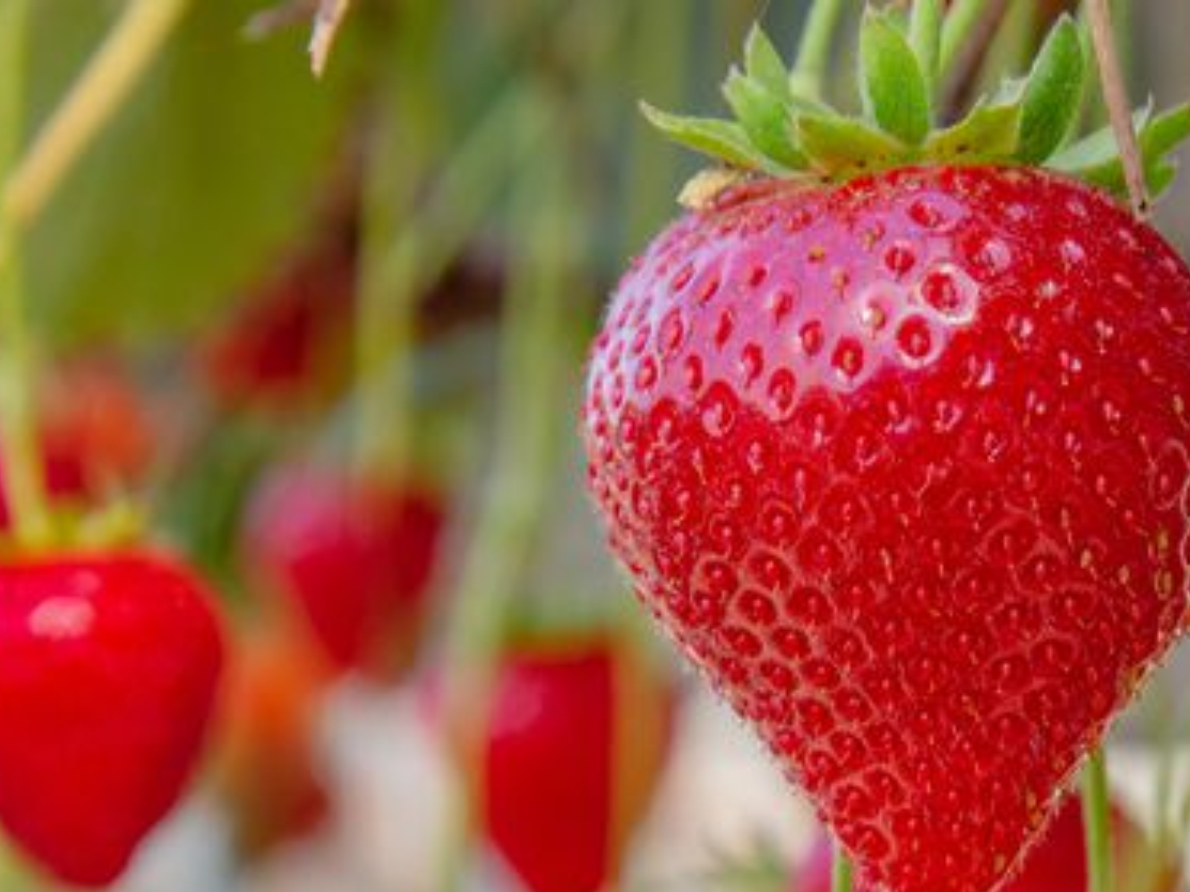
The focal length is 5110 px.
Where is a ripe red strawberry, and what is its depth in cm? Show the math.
Location: (918, 466)
Endpoints: (867, 17), (995, 883)
Apparent span = sqrt((995 - 867)**2 + (883 - 17)**2) = 875 px
Actual span ~ 5.0 cm
Distance = focal length * actual span / apparent span = 5110 * 5.0 / 875 = 29.2 cm
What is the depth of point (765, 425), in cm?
29.0
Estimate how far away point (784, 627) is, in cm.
29.7
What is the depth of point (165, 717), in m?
0.388
